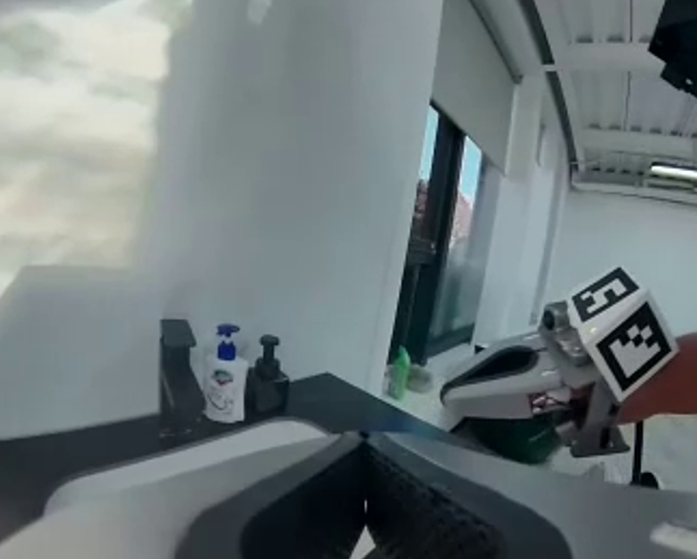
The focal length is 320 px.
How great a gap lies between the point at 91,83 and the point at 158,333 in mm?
391

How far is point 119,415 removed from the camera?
1.504 ft

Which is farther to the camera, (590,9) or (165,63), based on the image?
(590,9)

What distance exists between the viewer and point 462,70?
4.650 ft

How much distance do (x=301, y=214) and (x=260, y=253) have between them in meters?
0.122

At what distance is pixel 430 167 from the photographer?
158.4 cm

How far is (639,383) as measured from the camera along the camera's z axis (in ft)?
0.630

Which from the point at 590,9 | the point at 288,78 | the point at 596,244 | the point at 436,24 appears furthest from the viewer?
the point at 596,244

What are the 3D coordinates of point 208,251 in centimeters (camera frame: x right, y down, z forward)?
(-24.1, -4.8, 53.7)

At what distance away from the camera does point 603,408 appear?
0.205 meters

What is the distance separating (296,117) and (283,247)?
26.3 cm

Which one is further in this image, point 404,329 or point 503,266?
point 503,266

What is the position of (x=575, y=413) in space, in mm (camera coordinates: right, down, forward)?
(190, 114, 229)

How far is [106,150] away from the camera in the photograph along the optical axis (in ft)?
1.271

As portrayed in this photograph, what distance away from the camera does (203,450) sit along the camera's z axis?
18.16 inches

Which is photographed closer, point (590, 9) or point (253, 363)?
point (253, 363)

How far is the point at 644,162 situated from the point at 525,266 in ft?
8.596

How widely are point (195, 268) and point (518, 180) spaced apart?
2.258 m

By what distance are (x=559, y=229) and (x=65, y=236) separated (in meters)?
4.050

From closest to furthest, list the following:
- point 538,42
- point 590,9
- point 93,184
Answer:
1. point 93,184
2. point 590,9
3. point 538,42

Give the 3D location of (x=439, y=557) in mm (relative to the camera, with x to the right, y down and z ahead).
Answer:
(23, 74, 69)

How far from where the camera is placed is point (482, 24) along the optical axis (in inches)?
59.71

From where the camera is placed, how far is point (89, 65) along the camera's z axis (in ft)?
1.107
